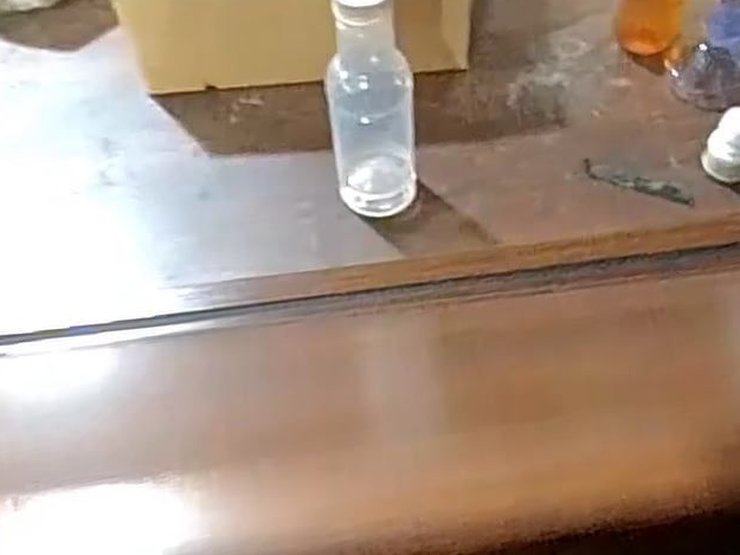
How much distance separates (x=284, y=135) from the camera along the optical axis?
32.05 inches

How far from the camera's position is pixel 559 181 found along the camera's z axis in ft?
2.356

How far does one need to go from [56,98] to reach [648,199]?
54.1cm

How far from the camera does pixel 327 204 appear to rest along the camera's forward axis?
0.710 m

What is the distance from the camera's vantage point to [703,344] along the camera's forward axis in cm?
68.9

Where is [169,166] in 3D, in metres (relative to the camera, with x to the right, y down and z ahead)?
(-0.174, -0.099, 0.747)

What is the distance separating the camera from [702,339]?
27.04 inches

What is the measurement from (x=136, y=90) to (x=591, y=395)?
1.619 feet

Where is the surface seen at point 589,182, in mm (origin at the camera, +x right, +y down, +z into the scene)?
(188, -81, 707)

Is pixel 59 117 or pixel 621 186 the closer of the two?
pixel 621 186

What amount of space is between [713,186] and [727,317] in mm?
117

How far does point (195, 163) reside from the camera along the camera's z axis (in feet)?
2.442

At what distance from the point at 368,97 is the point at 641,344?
31.0 cm

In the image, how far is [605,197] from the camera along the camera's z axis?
0.703m

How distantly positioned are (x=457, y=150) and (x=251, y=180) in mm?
183

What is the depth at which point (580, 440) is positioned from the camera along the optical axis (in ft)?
2.336

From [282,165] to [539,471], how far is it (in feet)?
1.114

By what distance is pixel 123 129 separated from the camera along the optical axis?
0.767 metres

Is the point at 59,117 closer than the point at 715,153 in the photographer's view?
No

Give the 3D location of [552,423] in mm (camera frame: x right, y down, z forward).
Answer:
(155, 123, 710)
